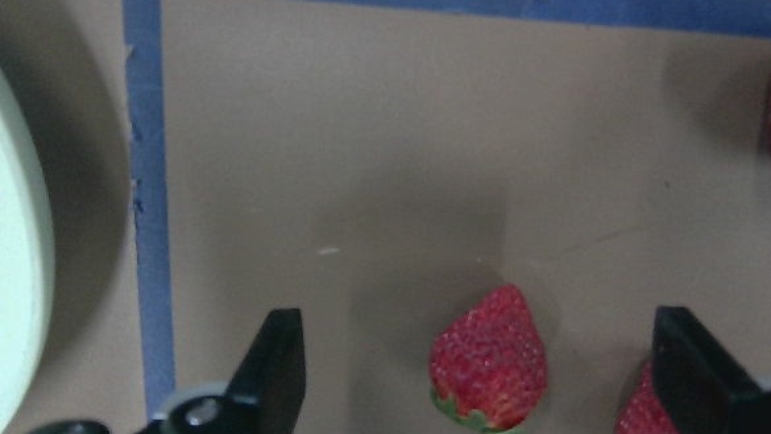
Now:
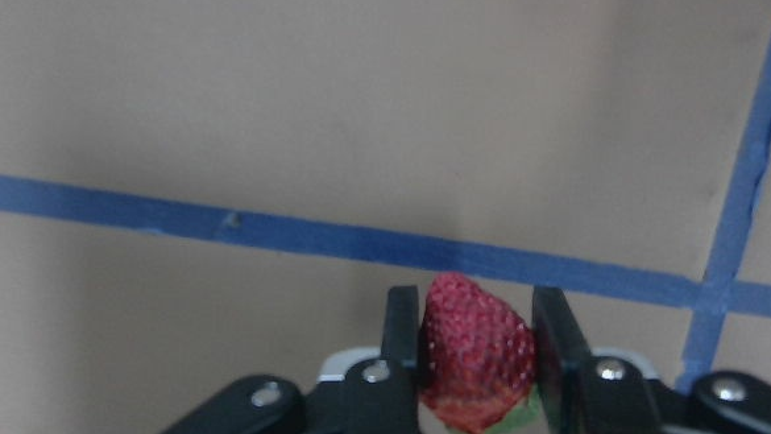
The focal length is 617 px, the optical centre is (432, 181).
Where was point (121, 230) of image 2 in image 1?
[425, 13]
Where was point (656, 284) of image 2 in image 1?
out of view
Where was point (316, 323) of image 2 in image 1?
[626, 103]
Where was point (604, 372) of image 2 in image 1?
on the gripper
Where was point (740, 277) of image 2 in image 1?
out of view
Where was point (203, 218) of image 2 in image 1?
out of view
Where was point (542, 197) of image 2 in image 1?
out of view
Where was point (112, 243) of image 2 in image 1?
[415, 28]
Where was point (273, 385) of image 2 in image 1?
on the gripper
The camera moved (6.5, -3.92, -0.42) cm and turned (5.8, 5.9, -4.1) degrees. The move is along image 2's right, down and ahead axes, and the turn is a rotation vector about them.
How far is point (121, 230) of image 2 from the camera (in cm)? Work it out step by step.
Match in image 1: (425, 13)
Lens distortion: small
With the camera's turn undone = (425, 13) rotated by (-5.8, -5.9, 4.1) degrees = (372, 75)
Shift in x = 372 − 121 = 251 px
Pixels from centre = 372 − 432 = -60 px
Depth = (focal length × move right − pixels from centre × move ahead) ÷ shift = (617 × 6.5 − (-60) × (-0.42)) ÷ 251 = (4010.5 − 25.2) ÷ 251 = 3985.3 ÷ 251 = 15.9 cm
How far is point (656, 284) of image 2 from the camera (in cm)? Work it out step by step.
Match in image 1: out of view, so can't triangulate
Depth by eye ≈ 17.0 cm
